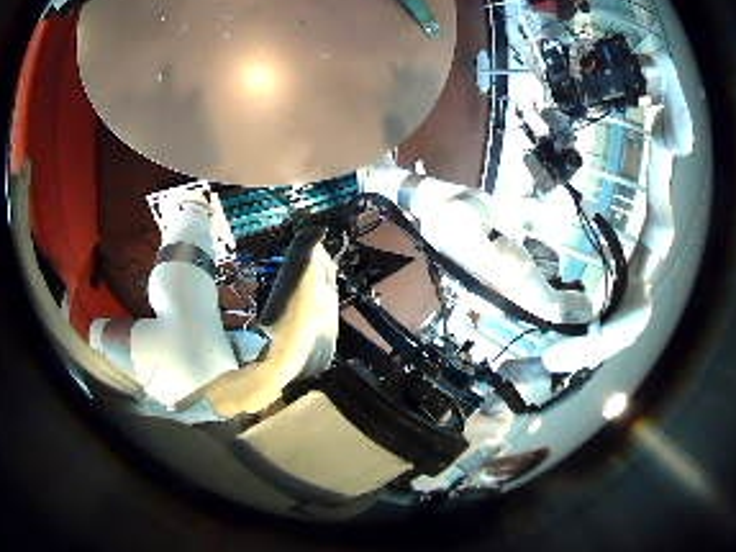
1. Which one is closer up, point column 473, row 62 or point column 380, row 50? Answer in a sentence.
When point column 473, row 62 and point column 380, row 50 are compared by distance to the camera, the closer is point column 380, row 50.
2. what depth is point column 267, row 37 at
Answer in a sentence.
The z-distance from the camera to point column 267, row 37 is 98 millimeters.
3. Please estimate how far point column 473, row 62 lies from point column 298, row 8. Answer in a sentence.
The distance from point column 473, row 62 to point column 298, row 8 is 2547 millimeters.
